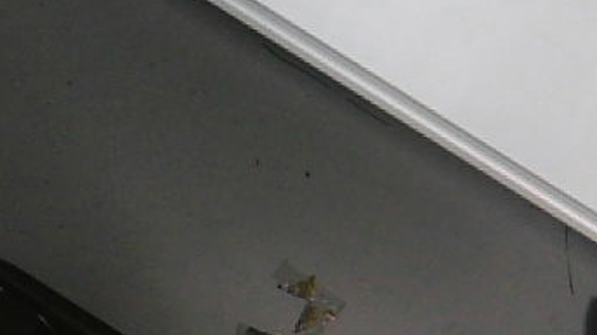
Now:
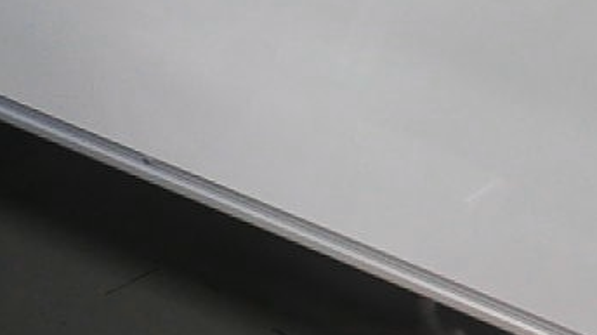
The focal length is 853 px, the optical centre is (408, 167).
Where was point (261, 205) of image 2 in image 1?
out of view
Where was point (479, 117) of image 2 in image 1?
out of view
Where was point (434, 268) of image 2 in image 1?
[438, 108]
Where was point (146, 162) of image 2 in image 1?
out of view
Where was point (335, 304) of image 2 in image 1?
hidden
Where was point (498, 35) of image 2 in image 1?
out of view
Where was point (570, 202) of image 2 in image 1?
out of view
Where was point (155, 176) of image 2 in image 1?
out of view
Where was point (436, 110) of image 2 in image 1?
out of view
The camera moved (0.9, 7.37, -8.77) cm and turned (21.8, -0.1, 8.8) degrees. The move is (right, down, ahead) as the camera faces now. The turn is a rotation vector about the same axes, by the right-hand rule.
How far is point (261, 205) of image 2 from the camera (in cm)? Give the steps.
In image 1: out of view, so can't triangulate
Depth ≈ 53.9 cm
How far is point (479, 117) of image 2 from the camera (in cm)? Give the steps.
In image 1: out of view, so can't triangulate
Depth ≈ 47.0 cm
